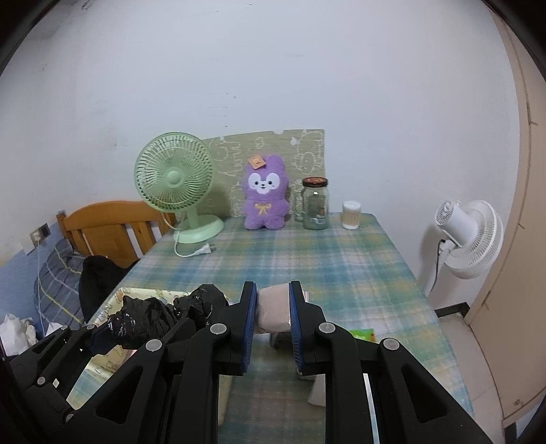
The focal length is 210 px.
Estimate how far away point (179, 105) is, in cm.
55.8
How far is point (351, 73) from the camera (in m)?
0.471
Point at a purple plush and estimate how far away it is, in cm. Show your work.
Position in the image: (266, 207)
Endpoints: (263, 156), (266, 227)
Apparent size = √((266 − 263)² + (227 − 156)²) = 71 px
True size ≈ 22.1 cm
Distance = focal length × true size / apparent size = 210 × 22.1 / 71 = 65.4 cm
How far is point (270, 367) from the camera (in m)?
0.257
